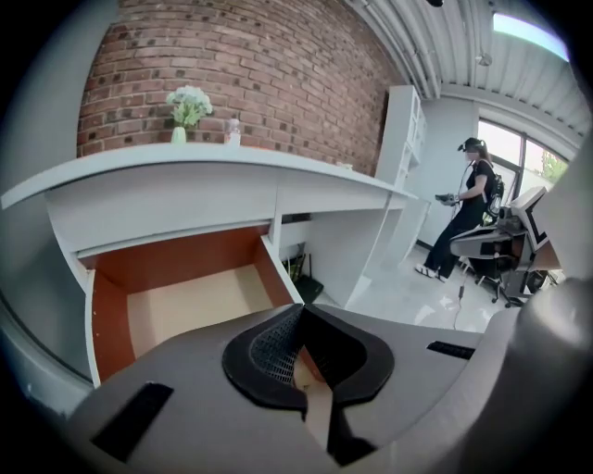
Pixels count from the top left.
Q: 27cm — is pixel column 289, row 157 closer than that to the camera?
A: yes
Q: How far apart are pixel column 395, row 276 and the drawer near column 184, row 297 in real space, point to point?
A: 153.7cm
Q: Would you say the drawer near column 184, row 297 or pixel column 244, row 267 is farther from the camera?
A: pixel column 244, row 267
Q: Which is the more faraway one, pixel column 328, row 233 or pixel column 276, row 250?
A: pixel column 328, row 233
